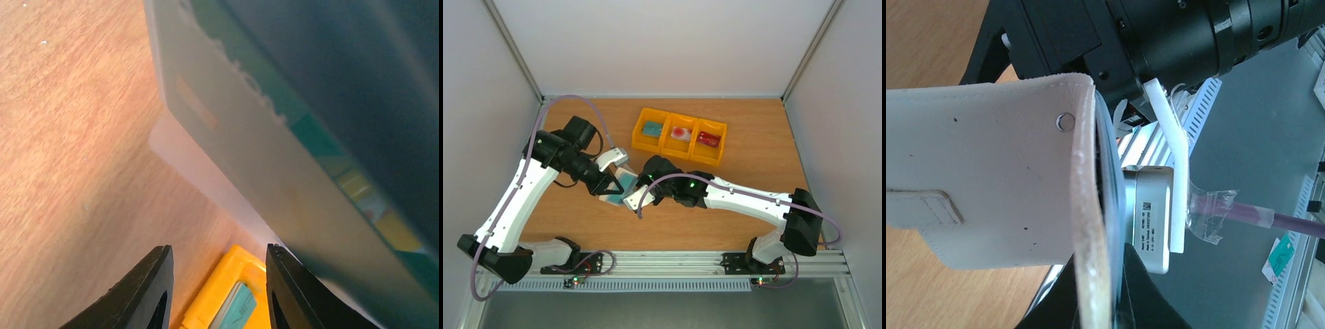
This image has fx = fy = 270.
Relative to the camera, the spot at (1245,255) is deeper than the black arm housing at (1160,41) by 43.0 centimeters.
The white bracket at (1177,172) has a depth from the camera of 10.9 centimeters.
Between the spot at (1322,117) and the spot at (1262,61), the one closer to the camera is the spot at (1262,61).
